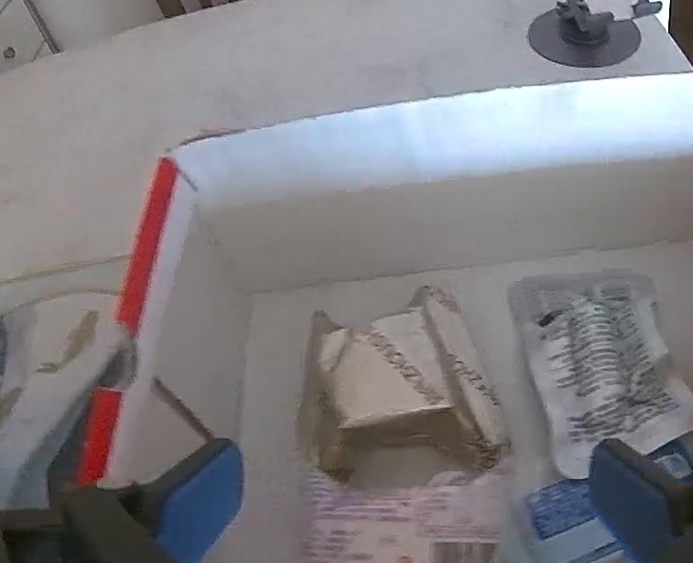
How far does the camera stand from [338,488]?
0.834 feet

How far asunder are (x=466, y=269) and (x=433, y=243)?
0.076ft

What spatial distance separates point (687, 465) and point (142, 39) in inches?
21.00

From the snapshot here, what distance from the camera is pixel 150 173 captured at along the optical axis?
0.44m

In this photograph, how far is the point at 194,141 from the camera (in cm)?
27.1

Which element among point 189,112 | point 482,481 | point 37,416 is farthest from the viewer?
point 189,112

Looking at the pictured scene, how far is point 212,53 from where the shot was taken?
507 mm

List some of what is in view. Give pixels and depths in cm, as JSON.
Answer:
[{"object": "table", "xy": [252, 79], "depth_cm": 47.3}]

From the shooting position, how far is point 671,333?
27.1 centimetres

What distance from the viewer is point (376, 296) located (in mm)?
326

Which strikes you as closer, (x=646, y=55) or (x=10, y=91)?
(x=646, y=55)

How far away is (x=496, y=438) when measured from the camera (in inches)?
10.07

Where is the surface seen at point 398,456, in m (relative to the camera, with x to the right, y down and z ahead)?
(0.020, 0.070, 0.263)

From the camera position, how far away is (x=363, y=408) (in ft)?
0.83

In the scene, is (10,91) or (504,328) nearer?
(504,328)

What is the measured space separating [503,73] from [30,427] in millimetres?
354

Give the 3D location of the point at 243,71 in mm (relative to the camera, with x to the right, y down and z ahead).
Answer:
(-79, -155, 481)

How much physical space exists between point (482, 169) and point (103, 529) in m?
0.23
